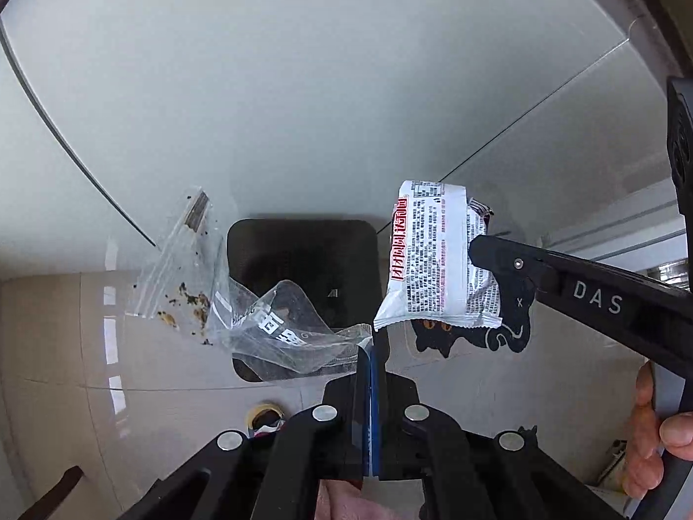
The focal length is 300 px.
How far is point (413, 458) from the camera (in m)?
0.067
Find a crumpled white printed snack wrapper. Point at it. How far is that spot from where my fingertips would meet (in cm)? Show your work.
Where the fingertips would meet: at (370, 355), depth ~ 13.1 cm
Crumpled white printed snack wrapper: at (433, 255), depth ~ 17.6 cm
Ahead = object depth - fingertip depth = 17.6 - 13.1 = 4.5 cm
Right of the fingertips ~ 3.7 cm
Down from the fingertips ~ -4.7 cm
Total distance = sqrt(ahead**2 + right**2 + down**2) = sqrt(4.5**2 + 3.7**2 + (-4.7)**2) = 7.5 cm
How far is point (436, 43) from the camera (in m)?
0.134
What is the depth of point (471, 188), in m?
0.359
